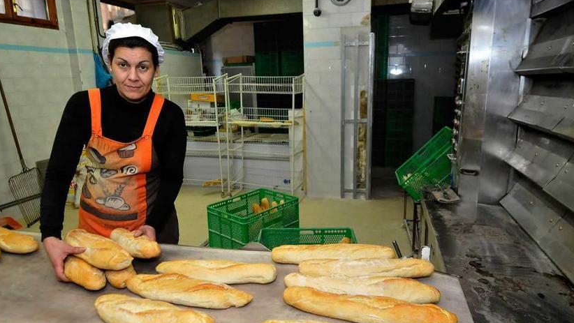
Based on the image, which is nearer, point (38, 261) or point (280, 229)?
point (38, 261)

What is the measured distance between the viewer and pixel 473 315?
1239 millimetres

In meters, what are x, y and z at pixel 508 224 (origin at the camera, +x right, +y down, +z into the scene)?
(1.27, 0.37, 2.00)

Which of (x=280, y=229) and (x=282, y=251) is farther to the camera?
(x=280, y=229)

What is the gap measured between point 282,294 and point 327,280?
0.45 ft

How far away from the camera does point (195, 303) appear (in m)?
0.95

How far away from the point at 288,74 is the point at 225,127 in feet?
6.25

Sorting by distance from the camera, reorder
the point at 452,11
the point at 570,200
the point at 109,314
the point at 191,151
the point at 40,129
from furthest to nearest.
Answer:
the point at 191,151 > the point at 40,129 > the point at 452,11 > the point at 570,200 > the point at 109,314

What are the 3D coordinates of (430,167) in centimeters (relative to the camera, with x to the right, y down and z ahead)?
(127, 6, 308)

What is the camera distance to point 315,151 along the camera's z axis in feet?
16.4

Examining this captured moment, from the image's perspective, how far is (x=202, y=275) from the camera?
107 cm

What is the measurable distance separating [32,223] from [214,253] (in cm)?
403

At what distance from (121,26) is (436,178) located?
2725 millimetres

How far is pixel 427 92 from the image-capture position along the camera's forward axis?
637 cm

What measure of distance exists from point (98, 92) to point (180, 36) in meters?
5.76

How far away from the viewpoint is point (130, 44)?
4.11ft

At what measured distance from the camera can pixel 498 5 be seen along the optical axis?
2127mm

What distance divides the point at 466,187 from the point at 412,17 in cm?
301

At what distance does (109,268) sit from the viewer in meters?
1.06

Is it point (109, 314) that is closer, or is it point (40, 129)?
point (109, 314)

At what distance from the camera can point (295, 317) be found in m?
0.92

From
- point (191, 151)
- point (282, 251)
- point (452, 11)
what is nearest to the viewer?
point (282, 251)

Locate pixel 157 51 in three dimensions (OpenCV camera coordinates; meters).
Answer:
(-0.51, -0.43, 1.39)
